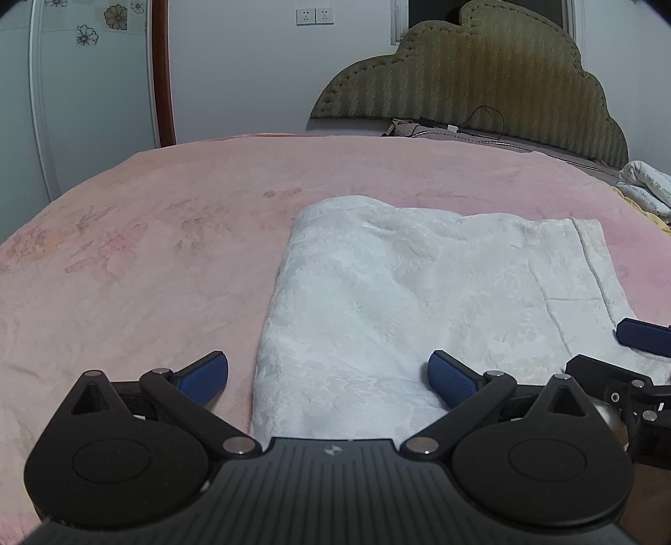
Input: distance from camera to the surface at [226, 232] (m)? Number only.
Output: 0.28
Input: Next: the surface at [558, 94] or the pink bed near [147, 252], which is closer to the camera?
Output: pink bed near [147, 252]
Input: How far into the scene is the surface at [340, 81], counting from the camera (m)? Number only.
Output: 1.20
